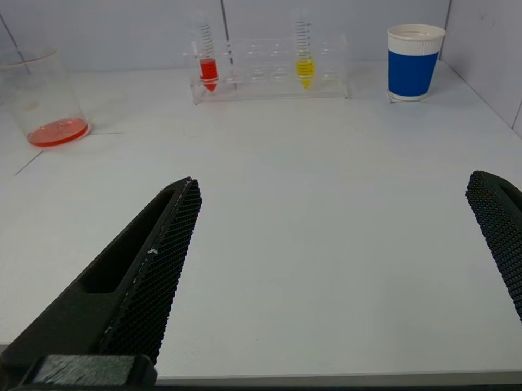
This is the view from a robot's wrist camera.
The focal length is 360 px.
how wide would u say the blue-and-white cup at pixel x=414, y=38 is
In m, please. Reply in plain English.
Just about 0.064 metres.
Can u tell how long the blue-and-white cup at pixel x=414, y=38 is
In m, please. Reply in plain English.
Best guess, 0.111 metres.
Checking: how far is the blue-and-white cup at pixel x=414, y=38 from my camera right now? In m, please. Reply in plain English.
About 0.456 metres.
